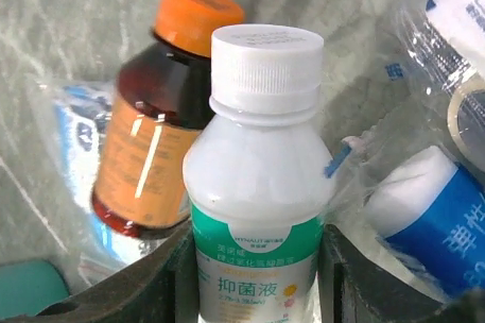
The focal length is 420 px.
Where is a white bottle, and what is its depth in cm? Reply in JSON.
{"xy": [259, 189], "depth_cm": 10.6}
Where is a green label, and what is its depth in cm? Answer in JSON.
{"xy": [257, 248], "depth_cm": 11.3}
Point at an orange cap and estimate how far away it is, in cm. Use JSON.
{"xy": [193, 11], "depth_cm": 13.4}
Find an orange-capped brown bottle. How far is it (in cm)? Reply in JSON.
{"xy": [160, 109], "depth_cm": 14.6}
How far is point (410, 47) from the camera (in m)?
0.137
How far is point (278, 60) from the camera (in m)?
0.096
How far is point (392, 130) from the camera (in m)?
0.149
